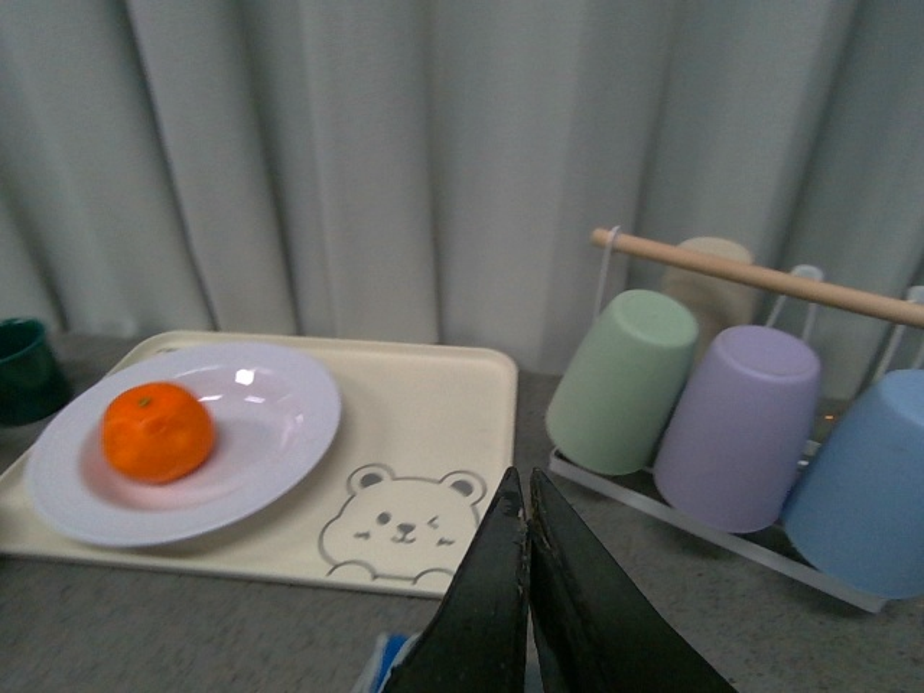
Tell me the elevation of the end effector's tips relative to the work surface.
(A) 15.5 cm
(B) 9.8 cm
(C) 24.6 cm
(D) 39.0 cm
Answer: C
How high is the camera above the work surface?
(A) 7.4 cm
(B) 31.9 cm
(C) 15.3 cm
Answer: B
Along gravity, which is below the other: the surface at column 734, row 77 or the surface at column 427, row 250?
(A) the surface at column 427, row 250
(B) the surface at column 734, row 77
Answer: A
